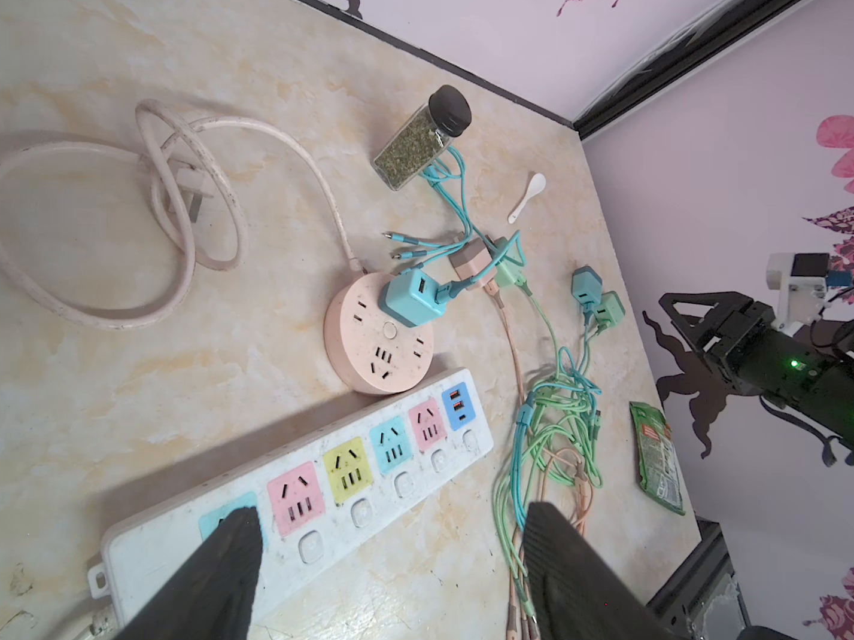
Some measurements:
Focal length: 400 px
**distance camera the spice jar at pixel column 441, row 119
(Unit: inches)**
14.3 in

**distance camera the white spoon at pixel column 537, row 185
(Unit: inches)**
24.4 in

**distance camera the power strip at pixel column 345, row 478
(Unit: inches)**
11.4 in

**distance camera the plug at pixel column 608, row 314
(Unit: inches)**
24.3 in

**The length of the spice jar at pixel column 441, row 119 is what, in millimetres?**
110 mm

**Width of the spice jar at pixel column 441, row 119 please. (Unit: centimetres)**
4.2 cm

